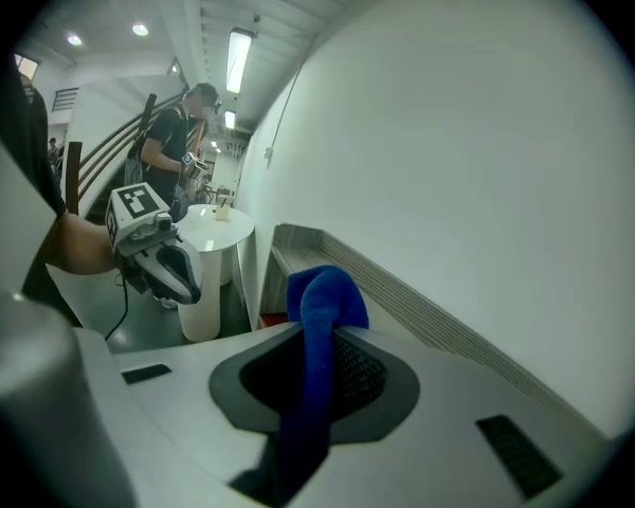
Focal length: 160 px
Operator: Camera distance of the surface at column 340, row 222? (Unit: millimeters) Answer in JSON.
Robot: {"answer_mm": 381}
Operator: Tell me by how much the surface at column 278, row 225 is farther from the camera than the cloth at column 320, row 300. (Unit: millimeters) Answer in JSON.
Robot: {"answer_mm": 245}
Operator: When you look at this picture and think about how far things are from the camera, which would you say is nearer, the surface at column 343, row 230 or the surface at column 315, row 311? Answer in JSON.
Robot: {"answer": "surface at column 315, row 311"}
